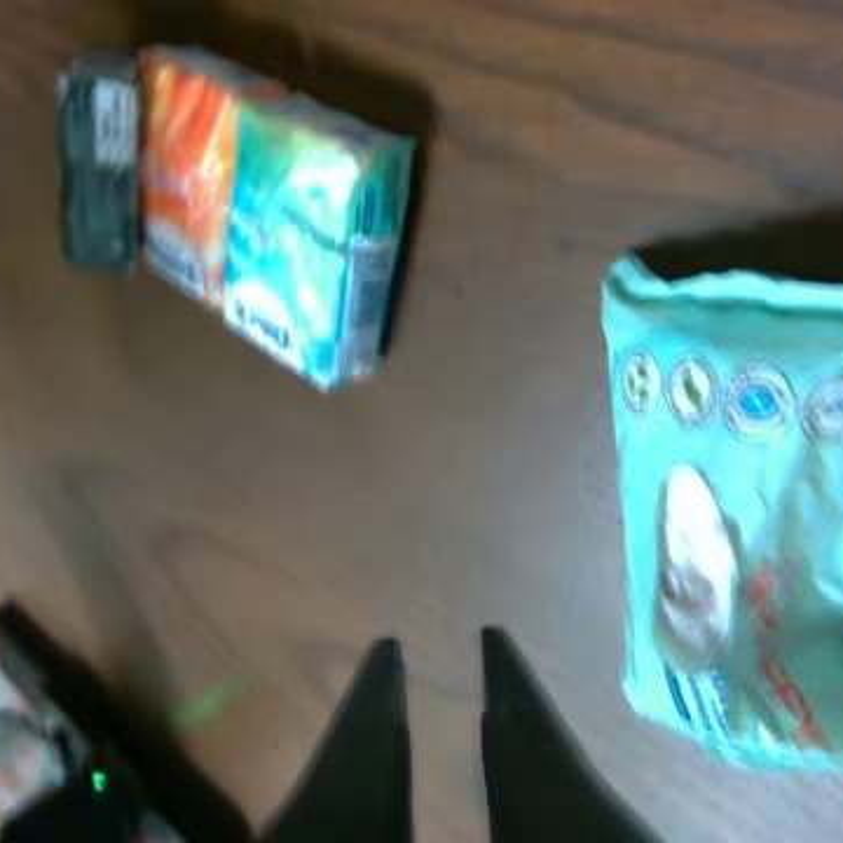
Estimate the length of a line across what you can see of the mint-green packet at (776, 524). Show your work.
Actual span: about 9.4 cm
Endpoints: (744, 765), (809, 285)
Span in the image = sqrt((809 - 744)^2 + (765 - 285)^2) = 484 px
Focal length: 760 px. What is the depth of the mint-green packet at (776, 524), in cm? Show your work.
Depth = focal length * actual span / span in the image = 760 * 9.4 / 484 = 14.8 cm
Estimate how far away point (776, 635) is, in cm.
14.8
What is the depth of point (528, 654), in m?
0.244
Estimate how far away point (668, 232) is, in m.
0.176
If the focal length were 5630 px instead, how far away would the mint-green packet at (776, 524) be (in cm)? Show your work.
Depth = focal length * actual span / span in the image = 5630 * 9.4 / 484 = 109.3 cm
